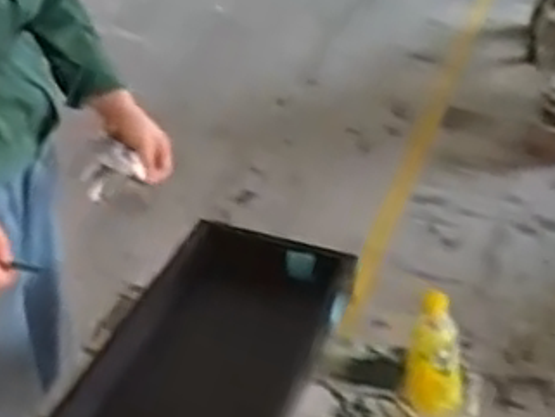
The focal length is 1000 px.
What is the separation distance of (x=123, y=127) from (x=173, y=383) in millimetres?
358

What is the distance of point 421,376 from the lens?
4.093 ft

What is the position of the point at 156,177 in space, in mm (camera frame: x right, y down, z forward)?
(-171, -44, 1411)

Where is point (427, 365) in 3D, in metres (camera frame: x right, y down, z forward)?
(0.184, 0.194, 1.242)

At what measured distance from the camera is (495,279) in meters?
2.573

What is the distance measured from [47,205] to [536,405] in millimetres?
1298

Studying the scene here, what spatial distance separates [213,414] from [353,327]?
4.033 ft

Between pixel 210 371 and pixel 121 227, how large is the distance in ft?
5.364

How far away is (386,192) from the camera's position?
115.75 inches

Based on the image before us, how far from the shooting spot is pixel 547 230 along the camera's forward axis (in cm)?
280.8

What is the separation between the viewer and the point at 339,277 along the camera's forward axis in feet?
4.729

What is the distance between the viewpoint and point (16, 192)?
1.294 m

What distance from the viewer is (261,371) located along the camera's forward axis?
1250mm

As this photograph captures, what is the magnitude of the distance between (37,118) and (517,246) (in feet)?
5.770

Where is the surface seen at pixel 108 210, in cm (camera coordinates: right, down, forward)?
(-48.9, 0.5, 287.2)

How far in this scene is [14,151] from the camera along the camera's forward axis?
1231 millimetres

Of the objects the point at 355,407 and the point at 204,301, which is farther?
the point at 204,301

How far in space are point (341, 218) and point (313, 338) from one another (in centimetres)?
148.2

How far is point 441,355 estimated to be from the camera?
123.5cm
